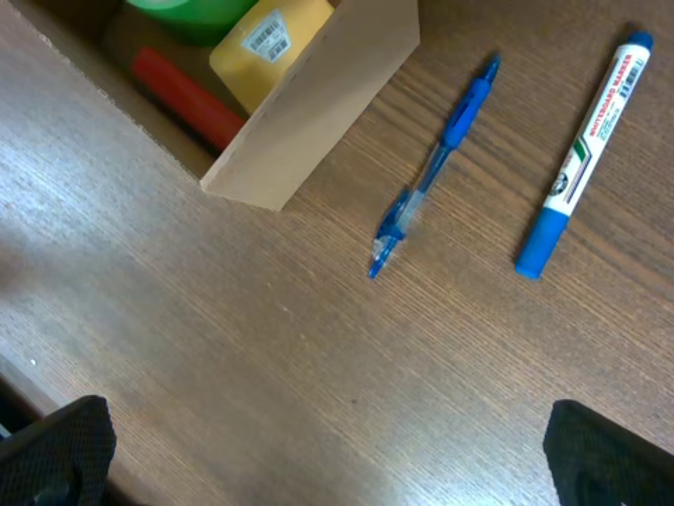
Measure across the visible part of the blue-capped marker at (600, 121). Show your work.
Physical span: about 14.1 cm
Edge pixels: (527, 275), (643, 31)
Span in pixels = sqrt((643 - 527)^2 + (275 - 31)^2) = 270 px
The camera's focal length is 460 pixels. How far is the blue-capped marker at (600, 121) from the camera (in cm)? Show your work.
Depth = focal length * physical span / span in pixels = 460 * 14.1 / 270 = 24.0 cm
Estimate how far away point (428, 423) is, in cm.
27.3
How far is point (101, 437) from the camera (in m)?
0.091
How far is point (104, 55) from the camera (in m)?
0.309
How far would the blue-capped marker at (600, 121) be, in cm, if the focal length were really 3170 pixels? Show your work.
Depth = focal length * physical span / span in pixels = 3170 * 14.1 / 270 = 165.5 cm
